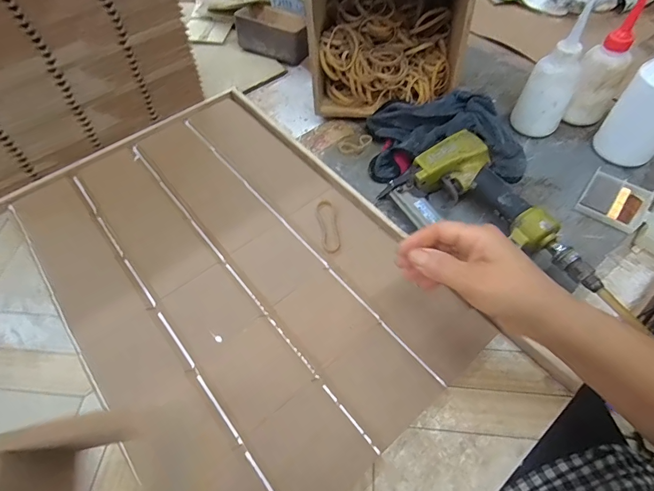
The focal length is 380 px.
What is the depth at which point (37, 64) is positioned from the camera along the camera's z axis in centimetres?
42.7

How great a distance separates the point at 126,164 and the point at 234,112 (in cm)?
17.5

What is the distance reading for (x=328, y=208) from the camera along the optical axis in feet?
1.539

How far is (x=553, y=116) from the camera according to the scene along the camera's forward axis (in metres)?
0.504

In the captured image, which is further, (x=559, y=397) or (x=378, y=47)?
(x=378, y=47)

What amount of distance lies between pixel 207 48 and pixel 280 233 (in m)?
0.430

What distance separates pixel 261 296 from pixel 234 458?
0.156m

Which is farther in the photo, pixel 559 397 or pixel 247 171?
pixel 247 171

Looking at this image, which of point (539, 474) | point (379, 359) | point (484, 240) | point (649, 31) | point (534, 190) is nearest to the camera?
point (484, 240)

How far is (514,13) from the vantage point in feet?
2.490

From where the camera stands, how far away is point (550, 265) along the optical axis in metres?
0.398

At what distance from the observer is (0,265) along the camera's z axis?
1.466 feet

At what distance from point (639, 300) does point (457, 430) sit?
0.832 feet

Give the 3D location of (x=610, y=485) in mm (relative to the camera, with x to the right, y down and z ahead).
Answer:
(290, 245, 386)

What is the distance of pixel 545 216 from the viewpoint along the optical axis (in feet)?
1.303

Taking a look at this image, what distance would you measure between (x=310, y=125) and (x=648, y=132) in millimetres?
449

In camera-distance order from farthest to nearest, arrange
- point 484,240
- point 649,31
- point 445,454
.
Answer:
1. point 649,31
2. point 445,454
3. point 484,240

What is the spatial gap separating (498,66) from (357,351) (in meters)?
0.544

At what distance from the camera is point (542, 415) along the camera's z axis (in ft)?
1.118

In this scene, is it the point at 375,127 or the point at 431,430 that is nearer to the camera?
the point at 431,430

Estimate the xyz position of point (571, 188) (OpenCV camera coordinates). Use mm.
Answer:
(308, -72, 475)

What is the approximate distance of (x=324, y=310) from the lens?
1.326ft

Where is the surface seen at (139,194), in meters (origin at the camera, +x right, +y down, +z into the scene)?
(-0.250, -0.068, 0.502)
